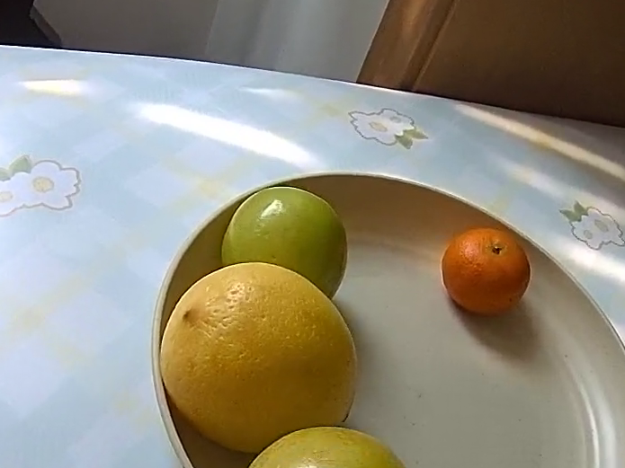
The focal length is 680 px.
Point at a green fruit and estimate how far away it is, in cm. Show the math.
Position in the image: (281, 225)
Edge pixels: (232, 217), (347, 252)
Size in pixels = sqrt((347 - 232)^2 + (252 - 217)^2) = 120 px
True size: about 4.2 cm
Depth = focal length * true size / size in pixels = 680 * 4.2 / 120 = 23.8 cm
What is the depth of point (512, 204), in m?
0.365
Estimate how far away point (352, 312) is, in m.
0.270
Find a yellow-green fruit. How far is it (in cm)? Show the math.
Position in the image: (256, 351)
Edge pixels: (164, 386), (344, 323)
Size in pixels = sqrt((344 - 164)^2 + (386 - 323)^2) = 191 px
True size: about 5.6 cm
Depth = focal length * true size / size in pixels = 680 * 5.6 / 191 = 19.9 cm
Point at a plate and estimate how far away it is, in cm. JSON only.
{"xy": [522, 408], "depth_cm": 26.8}
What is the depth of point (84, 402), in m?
0.216
